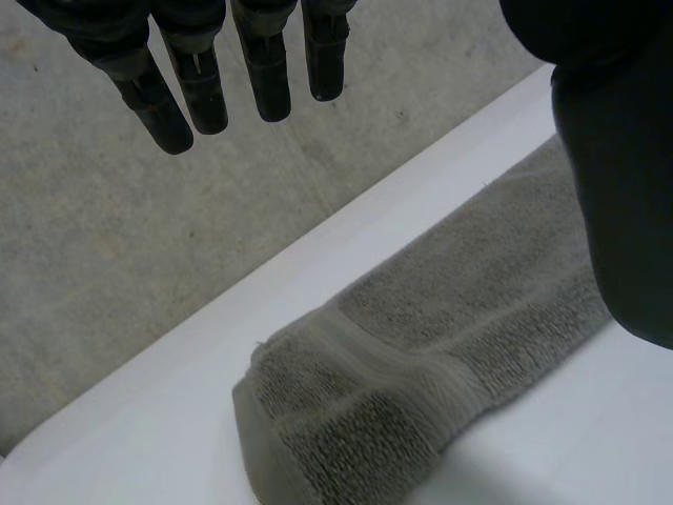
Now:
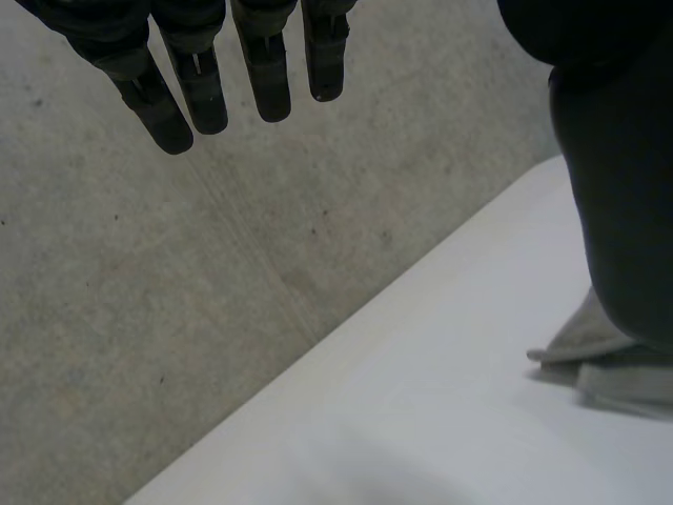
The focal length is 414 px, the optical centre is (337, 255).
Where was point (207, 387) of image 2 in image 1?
[233, 244]
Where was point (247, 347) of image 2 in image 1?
[269, 211]
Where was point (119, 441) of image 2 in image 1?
[156, 284]
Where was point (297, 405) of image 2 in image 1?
[317, 255]
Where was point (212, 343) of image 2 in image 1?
[237, 204]
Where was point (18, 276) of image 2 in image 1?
[55, 124]
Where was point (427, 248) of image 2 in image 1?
[442, 132]
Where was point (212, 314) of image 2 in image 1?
[237, 177]
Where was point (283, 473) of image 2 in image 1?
[310, 298]
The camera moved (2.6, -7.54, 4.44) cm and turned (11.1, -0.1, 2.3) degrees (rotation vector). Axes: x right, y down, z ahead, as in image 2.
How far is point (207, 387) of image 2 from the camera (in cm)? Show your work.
In image 1: (233, 244)
Lens distortion: small
Corrected for the turn = (233, 244) rotated by (-11.1, 0.1, -2.3) degrees = (234, 329)
Parallax in y = 329 - 387 = -58 px
Pixels from centre = 329 - 255 = 74 px
Depth = (focal length * move down - pixels from centre * move ahead) / parallax = (414 * (-7.54) - 74 * 4.44) / (-58) = (-3121.56 - 328.56) / (-58) = -3450.12 / (-58) = 59.5 cm
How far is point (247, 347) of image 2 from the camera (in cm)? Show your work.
In image 1: (269, 211)
Lens distortion: small
Corrected for the turn = (269, 211) rotated by (-11.1, 0.1, -2.3) degrees = (270, 294)
Parallax in y = 294 - 347 = -53 px
Pixels from centre = 294 - 255 = 39 px
Depth = (focal length * move down - pixels from centre * move ahead) / parallax = (414 * (-7.54) - 39 * 4.44) / (-53) = (-3121.56 - 173.16) / (-53) = -3294.72 / (-53) = 62.2 cm
